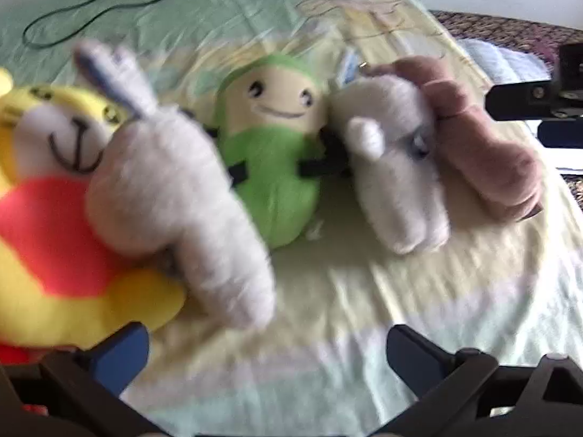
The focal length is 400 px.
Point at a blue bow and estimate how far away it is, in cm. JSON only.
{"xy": [421, 146], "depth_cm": 23.4}
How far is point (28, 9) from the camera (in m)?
0.440
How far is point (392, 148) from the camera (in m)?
0.230
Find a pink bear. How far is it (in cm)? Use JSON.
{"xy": [490, 143], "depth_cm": 21.5}
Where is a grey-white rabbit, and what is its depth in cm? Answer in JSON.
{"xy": [175, 196], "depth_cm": 16.4}
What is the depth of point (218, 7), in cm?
41.4
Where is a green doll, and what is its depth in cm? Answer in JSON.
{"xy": [276, 154], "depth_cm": 22.1}
